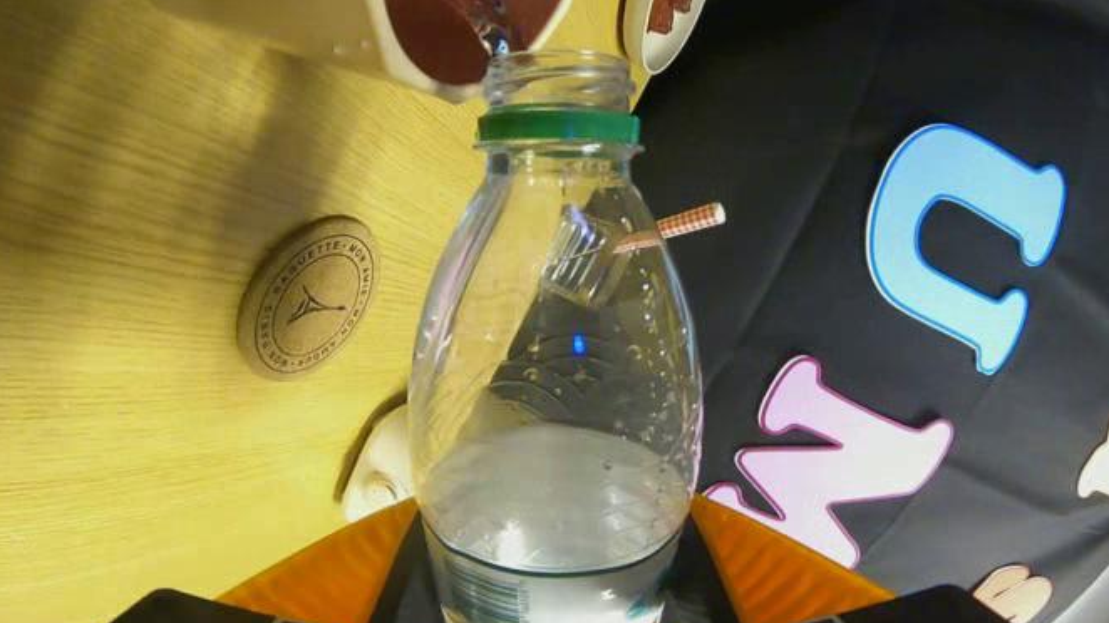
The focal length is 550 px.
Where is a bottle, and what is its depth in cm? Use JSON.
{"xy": [557, 381], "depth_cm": 9.2}
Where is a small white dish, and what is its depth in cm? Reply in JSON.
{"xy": [647, 46], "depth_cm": 51.1}
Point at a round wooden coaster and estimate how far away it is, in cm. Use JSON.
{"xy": [312, 288], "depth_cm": 22.7}
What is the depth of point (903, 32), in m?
0.599
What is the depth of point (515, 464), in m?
0.094
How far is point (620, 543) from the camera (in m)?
0.094
